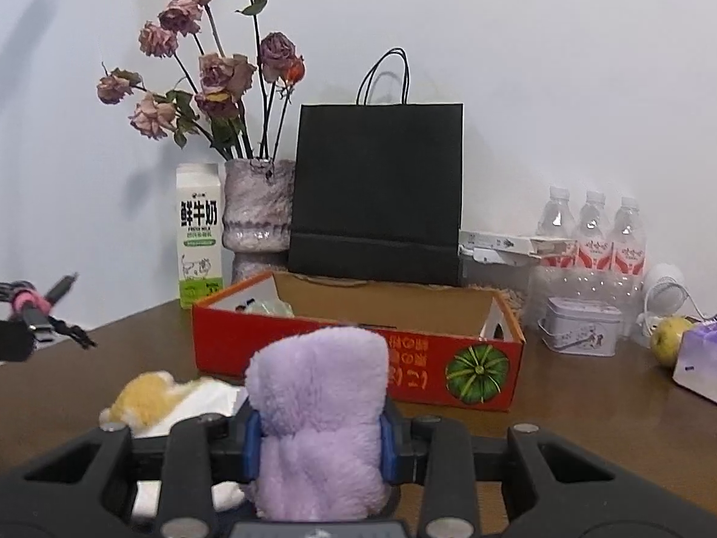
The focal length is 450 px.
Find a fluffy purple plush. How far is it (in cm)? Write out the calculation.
Location: (316, 389)
Opposite edges: (262, 424), (379, 424)
Apparent size = 379 - 262 = 117 px
True size ≈ 3.0 cm
Distance = focal length · true size / apparent size = 450 · 3.0 / 117 = 11.5 cm
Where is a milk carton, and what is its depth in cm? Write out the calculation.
Location: (198, 181)
Opposite edges: (177, 235), (221, 235)
Apparent size = 221 - 177 = 44 px
True size ≈ 7.1 cm
Distance = focal length · true size / apparent size = 450 · 7.1 / 44 = 72.6 cm
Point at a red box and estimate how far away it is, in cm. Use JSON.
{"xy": [454, 342], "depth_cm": 38.7}
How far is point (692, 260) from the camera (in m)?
0.566
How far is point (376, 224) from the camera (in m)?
0.642
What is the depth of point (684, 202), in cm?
55.5
